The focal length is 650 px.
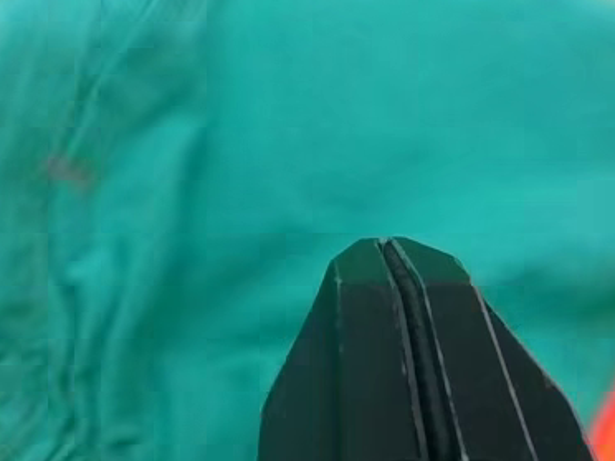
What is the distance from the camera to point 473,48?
0.148 m

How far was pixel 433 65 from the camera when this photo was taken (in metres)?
0.146

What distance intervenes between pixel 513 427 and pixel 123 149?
0.087m

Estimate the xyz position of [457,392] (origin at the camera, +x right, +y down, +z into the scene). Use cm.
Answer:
(1.5, 1.6, 6.3)

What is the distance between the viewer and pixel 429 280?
0.077 m

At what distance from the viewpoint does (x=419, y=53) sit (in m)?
0.146

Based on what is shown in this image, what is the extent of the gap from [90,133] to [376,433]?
0.085 metres

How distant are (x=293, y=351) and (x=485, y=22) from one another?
4.29 inches

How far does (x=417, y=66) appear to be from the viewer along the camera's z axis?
145 millimetres

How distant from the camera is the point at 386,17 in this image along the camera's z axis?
0.490ft

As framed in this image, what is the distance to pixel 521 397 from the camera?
2.53 inches

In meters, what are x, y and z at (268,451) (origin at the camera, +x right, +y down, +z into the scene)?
(-0.004, 0.021, 0.063)

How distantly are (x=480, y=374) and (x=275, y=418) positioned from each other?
2.1 cm

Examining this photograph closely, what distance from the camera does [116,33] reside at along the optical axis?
12.7 centimetres

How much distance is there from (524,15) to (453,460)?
0.408 feet

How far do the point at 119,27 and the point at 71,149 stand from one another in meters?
0.028

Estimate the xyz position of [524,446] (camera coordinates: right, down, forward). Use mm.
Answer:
(20, 20, 59)

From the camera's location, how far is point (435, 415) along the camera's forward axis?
0.061m
